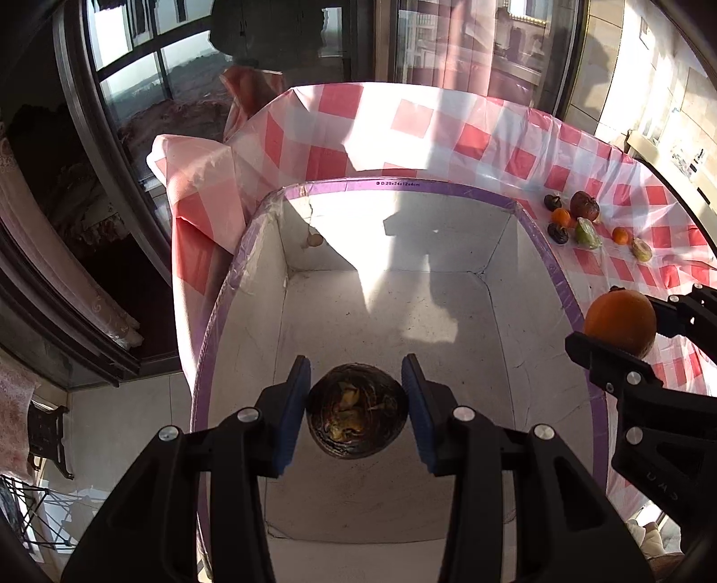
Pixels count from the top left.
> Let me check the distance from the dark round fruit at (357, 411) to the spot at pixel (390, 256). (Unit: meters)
0.236 m.
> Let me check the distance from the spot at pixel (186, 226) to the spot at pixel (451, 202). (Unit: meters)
0.230 m.
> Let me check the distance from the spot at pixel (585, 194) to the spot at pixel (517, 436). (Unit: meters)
0.545 m.
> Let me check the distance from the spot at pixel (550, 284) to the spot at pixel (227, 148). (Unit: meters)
0.284 m.
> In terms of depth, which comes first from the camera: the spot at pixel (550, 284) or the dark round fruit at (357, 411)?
The dark round fruit at (357, 411).
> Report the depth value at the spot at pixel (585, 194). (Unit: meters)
0.369 m.
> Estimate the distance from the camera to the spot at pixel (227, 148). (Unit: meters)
0.174 m.
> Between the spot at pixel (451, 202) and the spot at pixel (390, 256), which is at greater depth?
The spot at pixel (390, 256).
